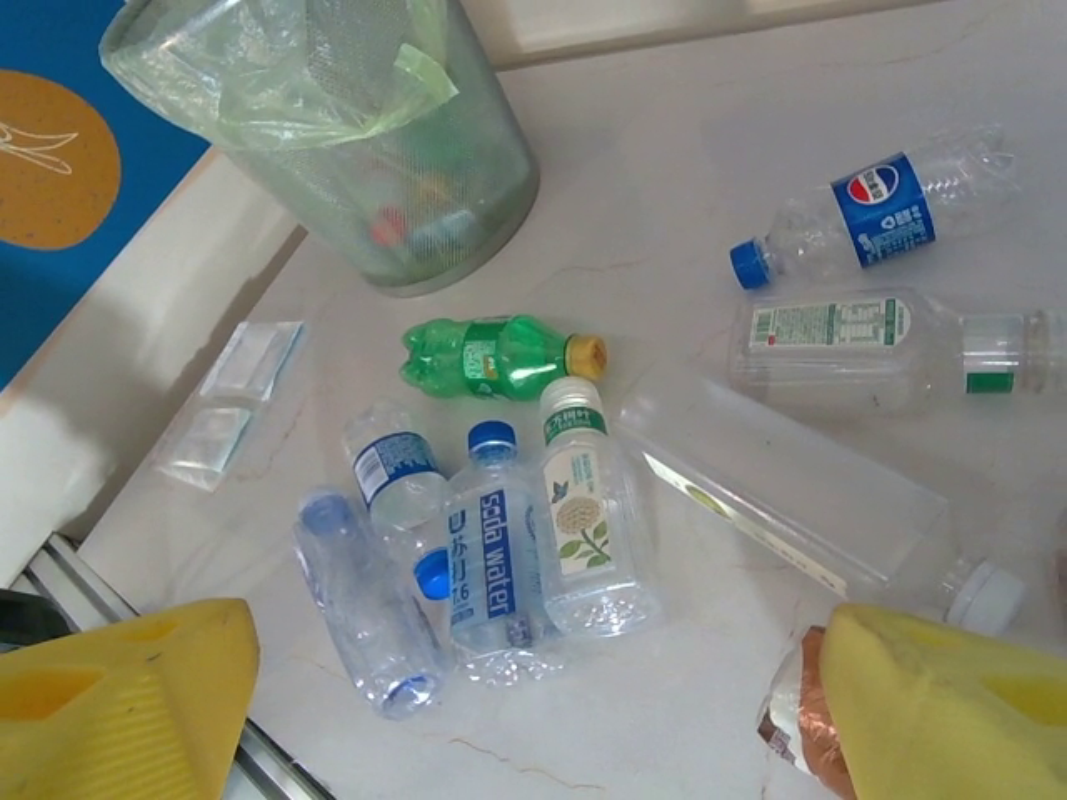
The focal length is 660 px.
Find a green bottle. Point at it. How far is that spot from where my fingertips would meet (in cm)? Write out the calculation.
Where the fingertips would meet: pixel (539, 634), depth: about 9.4 cm
Green bottle: pixel (502, 357), depth: about 44.5 cm
Ahead = object depth - fingertip depth = 44.5 - 9.4 = 35.1 cm
Right of the fingertips: about -2.0 cm
Down from the fingertips: about -6.2 cm
Straight-line distance = sqrt(ahead^2 + right^2 + down^2) = sqrt(35.1^2 + (-2.0)^2 + (-6.2)^2) = 35.7 cm
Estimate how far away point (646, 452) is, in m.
0.367
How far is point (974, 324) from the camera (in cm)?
31.8
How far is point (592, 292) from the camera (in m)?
0.518
